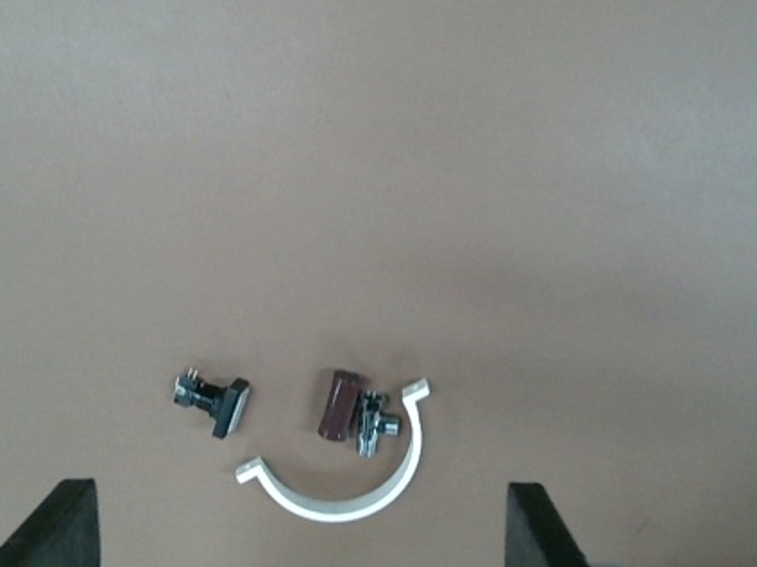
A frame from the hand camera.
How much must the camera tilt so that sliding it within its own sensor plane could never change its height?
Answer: 12°
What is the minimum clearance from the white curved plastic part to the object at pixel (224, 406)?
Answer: 3.8 centimetres
